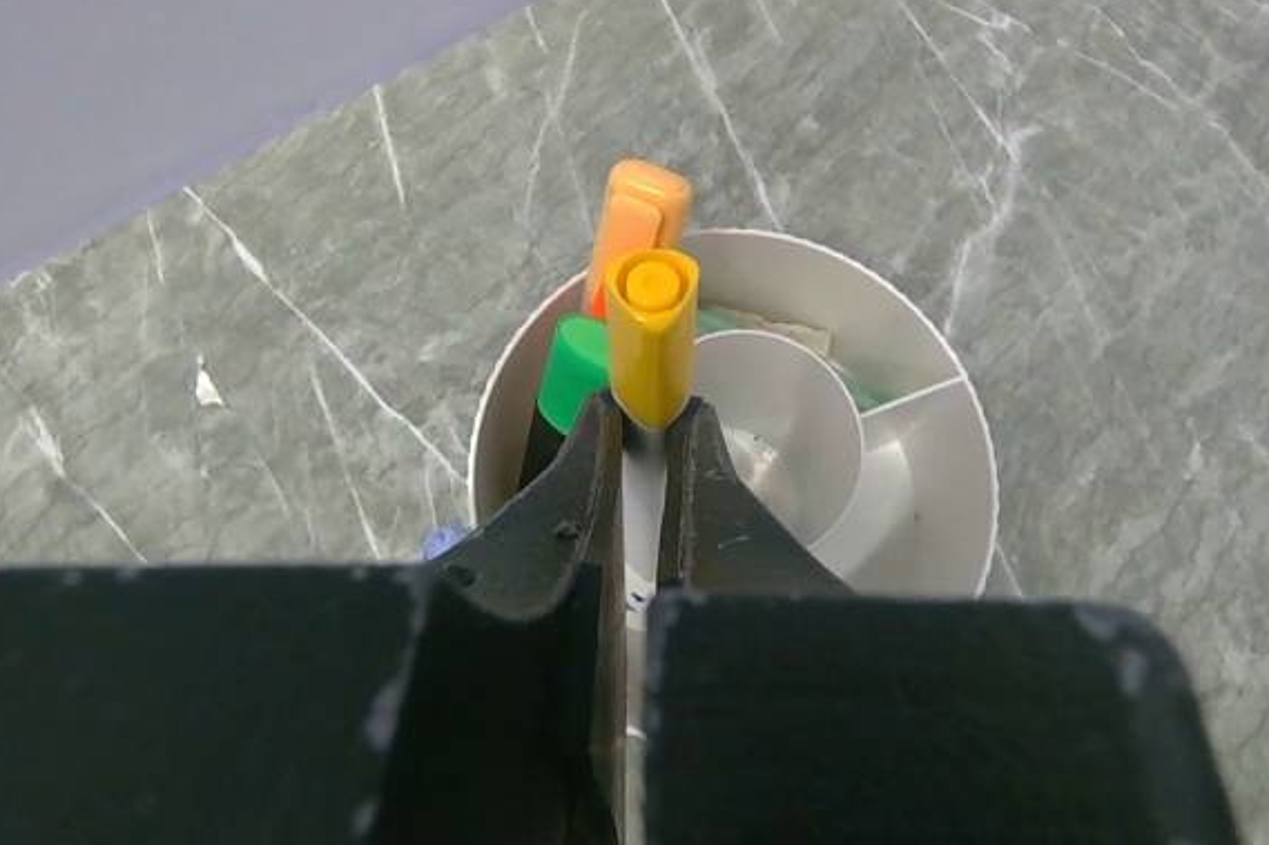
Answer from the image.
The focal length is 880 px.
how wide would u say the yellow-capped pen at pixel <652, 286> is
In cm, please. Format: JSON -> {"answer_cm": 1.1}
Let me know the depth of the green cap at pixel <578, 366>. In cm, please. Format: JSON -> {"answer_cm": 22.5}
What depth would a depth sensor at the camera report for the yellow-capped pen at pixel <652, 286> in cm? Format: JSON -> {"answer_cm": 11.2}
